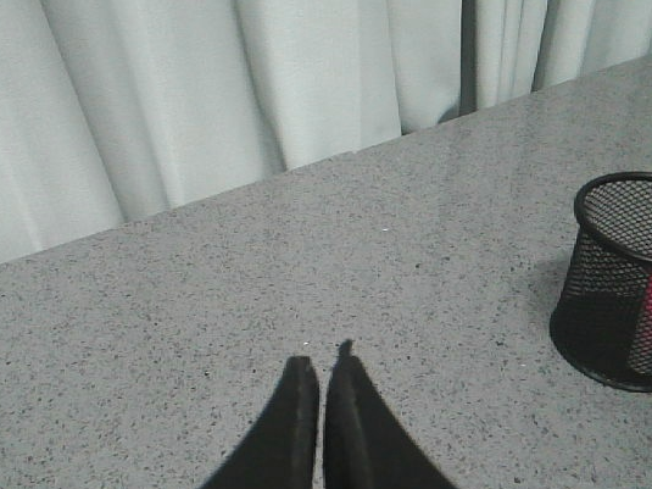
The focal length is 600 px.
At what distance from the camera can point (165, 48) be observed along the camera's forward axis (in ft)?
1.466

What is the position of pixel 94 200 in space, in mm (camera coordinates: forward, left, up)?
(484, 186, 35)

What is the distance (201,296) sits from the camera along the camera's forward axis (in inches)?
17.01

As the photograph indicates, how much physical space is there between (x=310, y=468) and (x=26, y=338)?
1.263 feet

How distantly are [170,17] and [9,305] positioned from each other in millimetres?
237

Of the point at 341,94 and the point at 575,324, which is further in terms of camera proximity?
the point at 341,94

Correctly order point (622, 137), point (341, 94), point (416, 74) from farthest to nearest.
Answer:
1. point (416, 74)
2. point (622, 137)
3. point (341, 94)

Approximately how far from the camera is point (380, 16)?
20.91 inches

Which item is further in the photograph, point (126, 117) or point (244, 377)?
point (126, 117)

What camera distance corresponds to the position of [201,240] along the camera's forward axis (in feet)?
1.588

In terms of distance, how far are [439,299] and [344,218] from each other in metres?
0.119

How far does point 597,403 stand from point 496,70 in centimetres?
40.1

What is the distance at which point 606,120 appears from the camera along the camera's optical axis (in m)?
0.612

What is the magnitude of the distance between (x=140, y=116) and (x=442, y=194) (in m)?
0.261

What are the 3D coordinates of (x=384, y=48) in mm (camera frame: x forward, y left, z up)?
(551, -54, 181)

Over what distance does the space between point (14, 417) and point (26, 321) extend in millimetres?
83

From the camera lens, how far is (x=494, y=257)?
17.79 inches

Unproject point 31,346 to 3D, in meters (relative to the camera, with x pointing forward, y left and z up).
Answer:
(0.400, 0.194, -0.067)

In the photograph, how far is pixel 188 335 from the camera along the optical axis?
15.85 inches

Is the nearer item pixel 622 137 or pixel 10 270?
pixel 10 270

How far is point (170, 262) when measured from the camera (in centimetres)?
46.4

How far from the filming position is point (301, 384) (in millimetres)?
98

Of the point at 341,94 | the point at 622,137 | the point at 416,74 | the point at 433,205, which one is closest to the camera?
the point at 433,205
